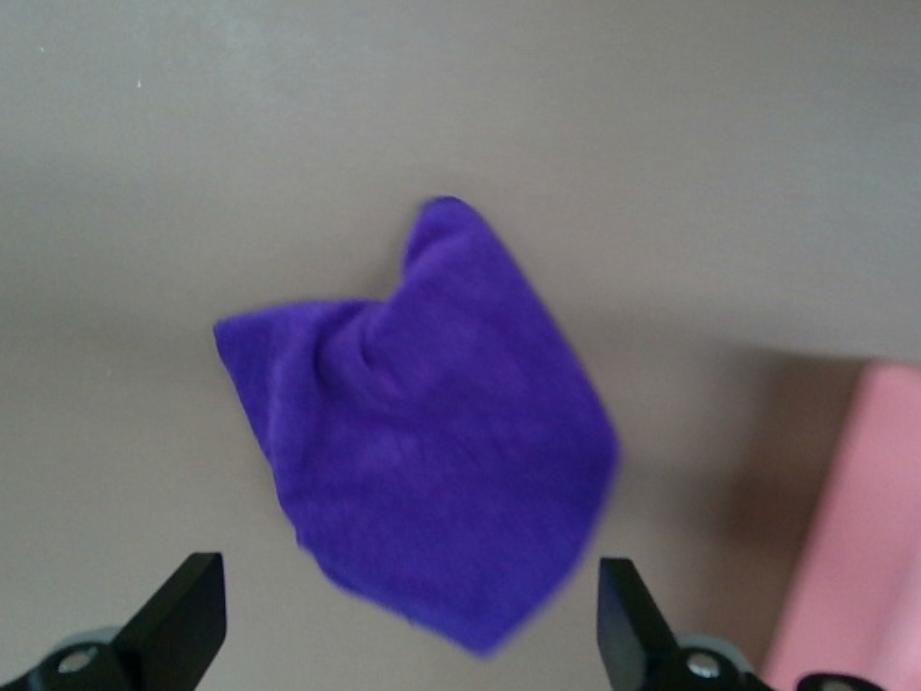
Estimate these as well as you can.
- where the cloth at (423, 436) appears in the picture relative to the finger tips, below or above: above
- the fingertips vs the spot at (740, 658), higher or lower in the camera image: higher
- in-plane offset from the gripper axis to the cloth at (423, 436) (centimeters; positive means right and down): -0.9, 2.3
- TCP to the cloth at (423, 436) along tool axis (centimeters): 21.0
